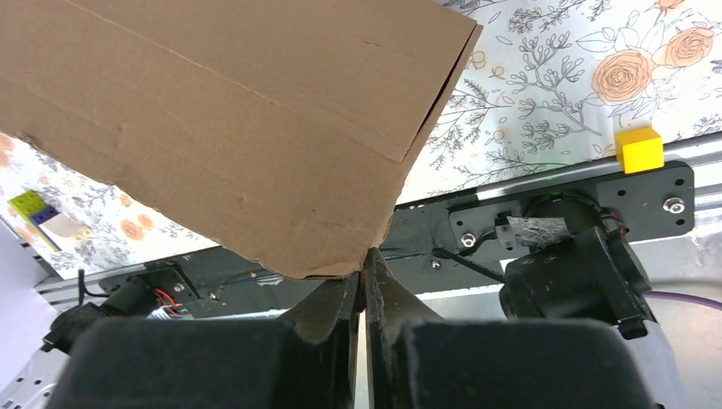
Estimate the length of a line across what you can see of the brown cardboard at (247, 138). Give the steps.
Real size: about 14.6 cm
Opposite edges: (29, 138), (426, 138)
Size in the image = 426 - 29 = 397 px
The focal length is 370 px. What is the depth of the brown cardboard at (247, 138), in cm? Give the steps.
Depth = focal length * real size / size in the image = 370 * 14.6 / 397 = 13.6 cm
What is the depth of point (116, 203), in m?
0.511
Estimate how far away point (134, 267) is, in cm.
58.3
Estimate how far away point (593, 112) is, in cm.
29.5
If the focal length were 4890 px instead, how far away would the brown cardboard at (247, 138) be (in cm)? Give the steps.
Depth = focal length * real size / size in the image = 4890 * 14.6 / 397 = 179.8 cm
